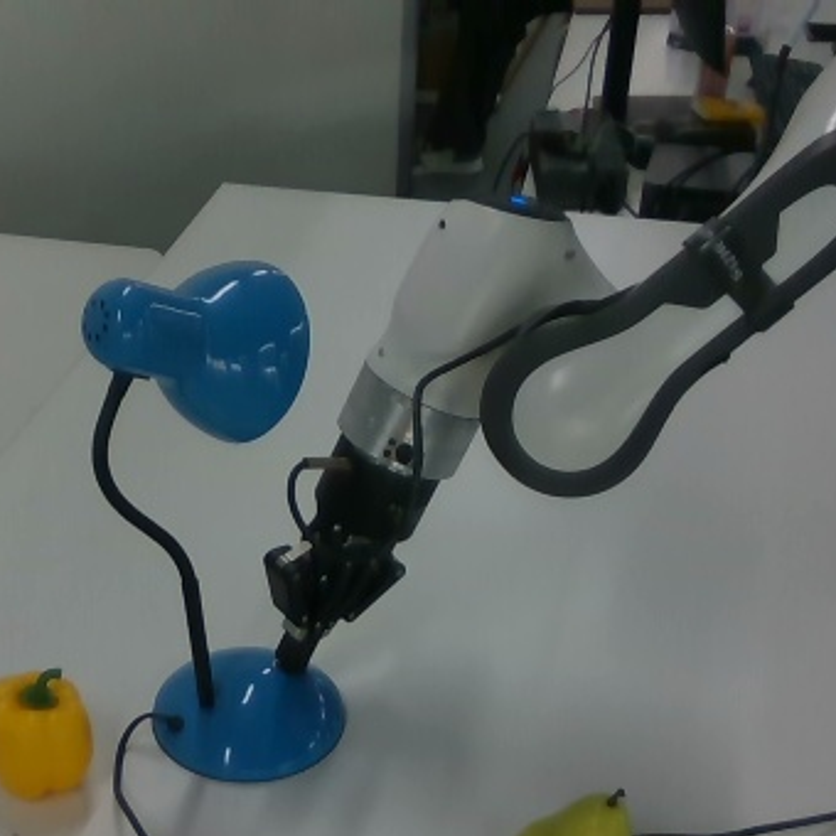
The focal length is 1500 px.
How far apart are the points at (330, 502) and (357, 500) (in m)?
0.021
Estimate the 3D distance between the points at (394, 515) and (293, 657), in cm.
14.2
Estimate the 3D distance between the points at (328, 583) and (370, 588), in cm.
5.5
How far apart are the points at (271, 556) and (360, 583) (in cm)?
7.5
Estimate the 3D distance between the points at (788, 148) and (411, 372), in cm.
25.0
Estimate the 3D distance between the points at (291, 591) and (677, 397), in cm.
29.1
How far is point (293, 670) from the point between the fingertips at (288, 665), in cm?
1.3
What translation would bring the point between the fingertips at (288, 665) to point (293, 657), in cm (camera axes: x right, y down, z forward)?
0.3, -0.6, -1.4
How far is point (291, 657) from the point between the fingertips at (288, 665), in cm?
1.7
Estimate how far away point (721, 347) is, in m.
0.817
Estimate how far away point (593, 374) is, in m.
0.826
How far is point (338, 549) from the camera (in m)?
1.014
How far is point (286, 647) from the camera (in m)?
1.066
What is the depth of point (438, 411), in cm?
94.4
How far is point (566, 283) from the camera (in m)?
0.918
